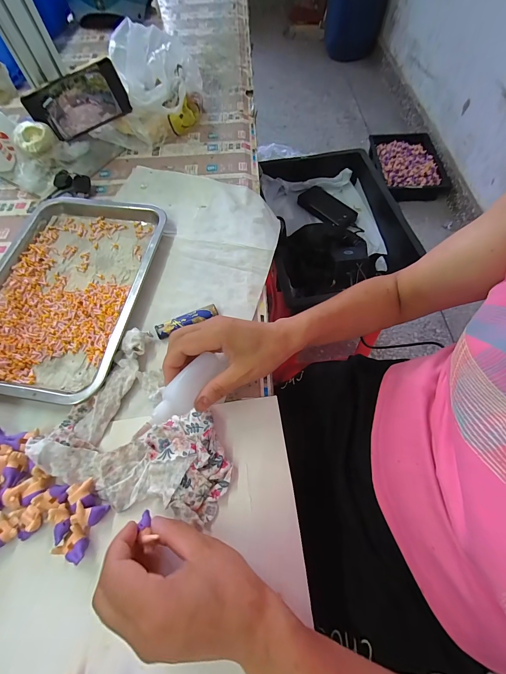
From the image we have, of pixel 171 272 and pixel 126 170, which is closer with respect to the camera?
pixel 171 272

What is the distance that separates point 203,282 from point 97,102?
41.4 centimetres

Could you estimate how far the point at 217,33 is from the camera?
0.739 meters

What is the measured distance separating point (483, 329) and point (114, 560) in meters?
0.331

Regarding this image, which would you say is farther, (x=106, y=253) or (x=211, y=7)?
(x=211, y=7)

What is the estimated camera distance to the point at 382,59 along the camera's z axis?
176.9cm

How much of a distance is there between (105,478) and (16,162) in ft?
1.829

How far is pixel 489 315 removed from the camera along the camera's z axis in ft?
0.765

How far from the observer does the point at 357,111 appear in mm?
1710

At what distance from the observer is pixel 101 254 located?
43.0 centimetres

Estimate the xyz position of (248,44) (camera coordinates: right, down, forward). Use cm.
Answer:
(-1.2, -72.7, 71.9)

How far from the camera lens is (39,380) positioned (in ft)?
1.134

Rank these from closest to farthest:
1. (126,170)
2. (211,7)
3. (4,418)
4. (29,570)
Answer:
(29,570), (4,418), (126,170), (211,7)

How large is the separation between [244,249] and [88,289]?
223 millimetres

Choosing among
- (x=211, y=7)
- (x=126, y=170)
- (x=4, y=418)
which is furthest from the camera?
(x=211, y=7)

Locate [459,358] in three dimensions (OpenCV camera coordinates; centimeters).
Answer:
(17.7, 1.8, 24.9)

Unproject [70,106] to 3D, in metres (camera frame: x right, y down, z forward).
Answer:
(-0.319, -0.405, 0.507)

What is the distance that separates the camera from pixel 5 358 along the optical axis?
34.8cm

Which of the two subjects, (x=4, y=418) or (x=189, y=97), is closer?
(x=4, y=418)

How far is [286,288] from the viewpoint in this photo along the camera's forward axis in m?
0.565

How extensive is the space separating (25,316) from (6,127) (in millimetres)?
376

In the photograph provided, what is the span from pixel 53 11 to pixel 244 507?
1243 millimetres

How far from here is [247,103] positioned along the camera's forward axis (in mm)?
595
